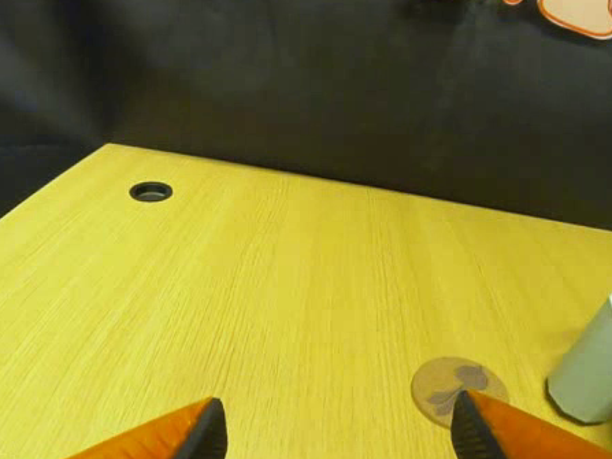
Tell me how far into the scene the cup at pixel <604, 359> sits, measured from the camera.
10.0 inches.

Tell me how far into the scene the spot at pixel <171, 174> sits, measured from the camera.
21.8 inches.

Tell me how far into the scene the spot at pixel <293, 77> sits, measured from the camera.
20.8 inches.

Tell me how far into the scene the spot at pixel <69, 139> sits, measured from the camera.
21.7 inches.

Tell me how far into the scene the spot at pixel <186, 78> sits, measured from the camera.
20.8 inches.

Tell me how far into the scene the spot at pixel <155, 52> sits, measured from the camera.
19.9 inches.

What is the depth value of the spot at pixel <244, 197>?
20.9 inches.

